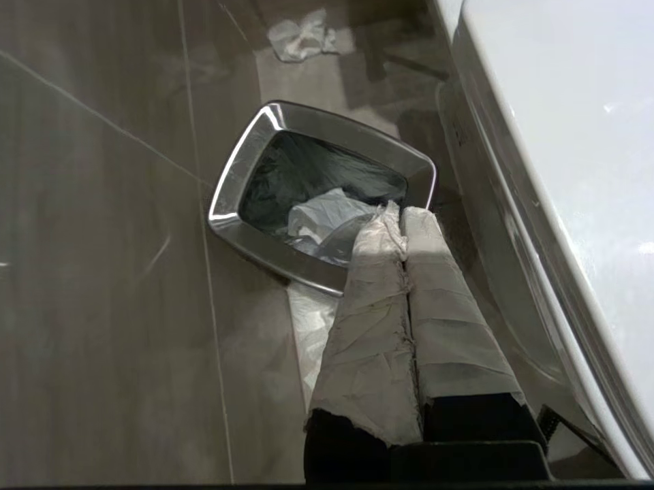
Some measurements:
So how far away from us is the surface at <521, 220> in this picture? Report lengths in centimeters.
~30.0 centimeters
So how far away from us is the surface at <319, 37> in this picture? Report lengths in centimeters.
~88.8 centimeters
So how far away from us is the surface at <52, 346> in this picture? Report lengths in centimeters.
~28.5 centimeters
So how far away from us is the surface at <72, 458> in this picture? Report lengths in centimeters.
~28.0 centimeters
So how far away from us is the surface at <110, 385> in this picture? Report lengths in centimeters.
~32.5 centimeters
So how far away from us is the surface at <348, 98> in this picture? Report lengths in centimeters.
~87.5 centimeters
